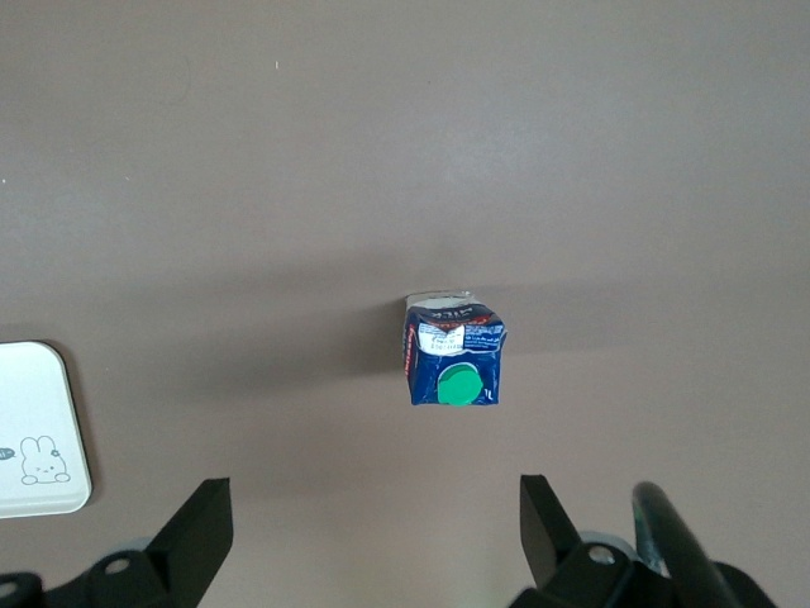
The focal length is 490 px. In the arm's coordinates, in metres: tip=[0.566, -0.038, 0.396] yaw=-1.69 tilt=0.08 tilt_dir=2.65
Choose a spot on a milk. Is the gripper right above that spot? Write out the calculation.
Milk: pixel (449, 354)
Going straight down, the gripper lands at: (405, 291)
Gap right in the image ≈ 0.038 m
Gap up in the image ≈ -0.014 m
Image right, in the arm's axes = (cos(yaw), sin(yaw)) = (cos(-1.69), sin(-1.69)) = (-0.119, -0.993)
Image up, in the arm's axes = (-sin(yaw), cos(yaw)) = (0.993, -0.119)
Move = gap right × image right + gap up × image up = 0.038 × (-0.119, -0.993) + (-0.014) × (0.993, -0.119) = (-0.018, -0.036) m
Target = tip + move = (0.566, -0.038) + (-0.018, -0.036) = (0.548, -0.074) m
Distance to move = √((-0.018)² + (-0.036)²) = 0.040 m
Lined up (within 0.02 m)? 0.040 ≥ 0.02, so no
